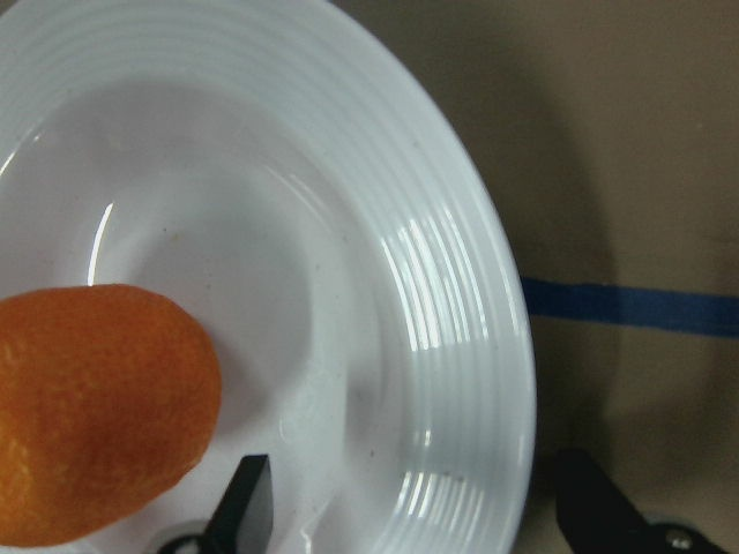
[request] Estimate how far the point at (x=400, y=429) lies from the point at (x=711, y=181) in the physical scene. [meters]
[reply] Straight line: 0.093 meters.
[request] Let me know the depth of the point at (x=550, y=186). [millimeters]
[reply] The camera is 132 millimeters from the point at (x=550, y=186).
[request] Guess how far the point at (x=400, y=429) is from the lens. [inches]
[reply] Depth: 5.3 inches.
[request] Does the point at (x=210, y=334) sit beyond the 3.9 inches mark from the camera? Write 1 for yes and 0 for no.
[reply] 1
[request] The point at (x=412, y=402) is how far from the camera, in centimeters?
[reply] It's roughly 12.8 centimeters from the lens.
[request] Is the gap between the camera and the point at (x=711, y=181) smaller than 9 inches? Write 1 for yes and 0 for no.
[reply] 1
